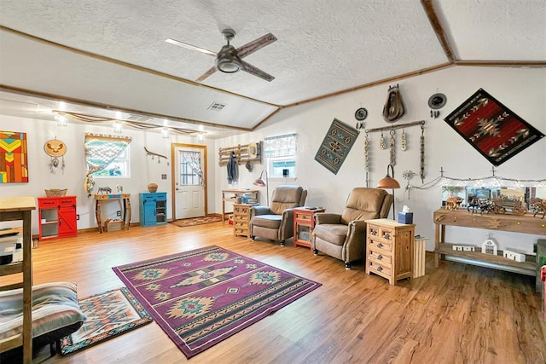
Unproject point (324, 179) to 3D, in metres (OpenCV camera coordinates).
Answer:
(1.03, -0.05, 5.13)

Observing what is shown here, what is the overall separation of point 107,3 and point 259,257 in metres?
3.37

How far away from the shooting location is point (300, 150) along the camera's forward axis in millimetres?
5520

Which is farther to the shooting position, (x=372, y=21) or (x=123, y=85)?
(x=123, y=85)

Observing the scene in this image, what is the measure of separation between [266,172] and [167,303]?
4.14 m

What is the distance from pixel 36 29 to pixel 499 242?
5.88 m

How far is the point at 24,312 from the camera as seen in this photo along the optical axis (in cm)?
151

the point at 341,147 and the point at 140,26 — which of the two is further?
the point at 341,147

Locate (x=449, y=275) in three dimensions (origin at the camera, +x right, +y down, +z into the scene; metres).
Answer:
(2.17, 1.16, 3.17)

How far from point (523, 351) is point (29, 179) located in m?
7.28

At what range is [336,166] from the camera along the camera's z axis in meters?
4.93

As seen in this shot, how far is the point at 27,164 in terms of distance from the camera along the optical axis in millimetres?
4914

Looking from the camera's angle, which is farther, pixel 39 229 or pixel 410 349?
pixel 39 229

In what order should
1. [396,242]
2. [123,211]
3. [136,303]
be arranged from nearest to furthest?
[136,303], [396,242], [123,211]

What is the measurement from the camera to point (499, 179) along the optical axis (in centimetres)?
334

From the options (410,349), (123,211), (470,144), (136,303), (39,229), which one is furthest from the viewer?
(123,211)

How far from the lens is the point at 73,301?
80.0 inches

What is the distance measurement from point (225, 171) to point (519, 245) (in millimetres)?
6324

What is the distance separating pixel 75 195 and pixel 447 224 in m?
6.76

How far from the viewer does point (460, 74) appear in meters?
3.60

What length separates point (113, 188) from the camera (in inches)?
234

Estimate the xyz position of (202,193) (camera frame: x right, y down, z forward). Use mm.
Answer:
(-2085, 354, 7613)

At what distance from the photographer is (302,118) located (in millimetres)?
5465
